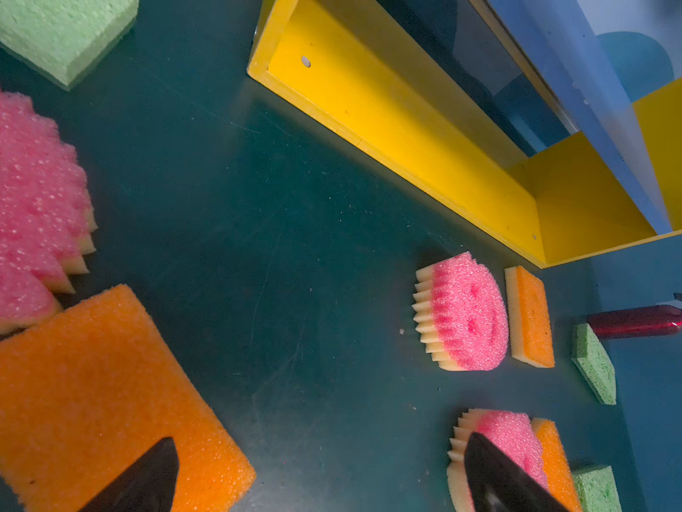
**Question:** how far from the orange sponge at <60, 402> are the gripper tips right now
**Answer:** The orange sponge at <60, 402> is 10.4 centimetres away.

**Question:** To get the tool pointing straight at the light green sponge at <60, 34>, which way do I go and by how much?
**Answer:** Correction is 12.7 centimetres left and 12.7 centimetres up.

**Question:** How far should the hand move laterally to line up with the pink sponge at <461, 318>?
**Answer:** Close to 12.5 centimetres right.

